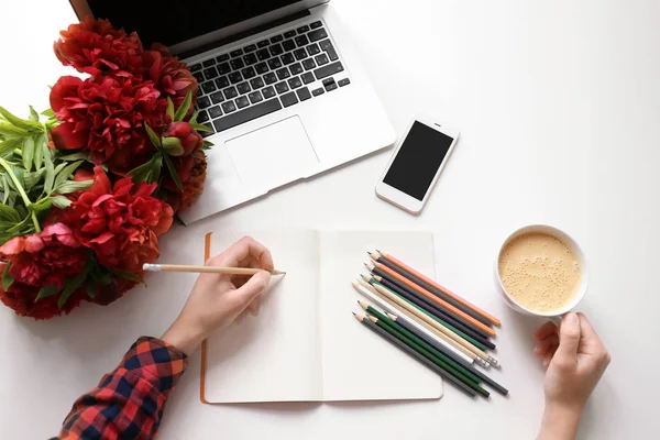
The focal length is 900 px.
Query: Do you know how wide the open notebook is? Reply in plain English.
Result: roughly 32.4 centimetres
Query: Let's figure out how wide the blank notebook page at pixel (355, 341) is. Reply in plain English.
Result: Around 15.6 centimetres, I'd say.
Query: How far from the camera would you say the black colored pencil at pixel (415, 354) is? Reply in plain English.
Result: Its depth is about 113.3 centimetres.
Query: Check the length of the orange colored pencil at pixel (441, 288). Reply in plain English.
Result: 18.2 centimetres end to end.
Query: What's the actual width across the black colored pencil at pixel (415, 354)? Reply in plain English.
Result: 0.8 centimetres wide.
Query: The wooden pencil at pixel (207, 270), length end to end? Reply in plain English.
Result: Looks like 16.9 centimetres.
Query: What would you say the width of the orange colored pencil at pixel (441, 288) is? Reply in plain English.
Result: About 0.6 centimetres, judging by the image.
